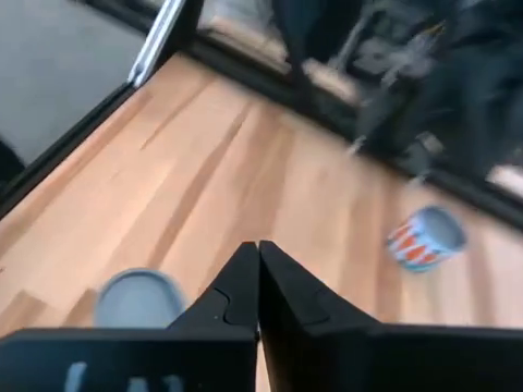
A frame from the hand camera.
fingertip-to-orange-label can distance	37.1 cm
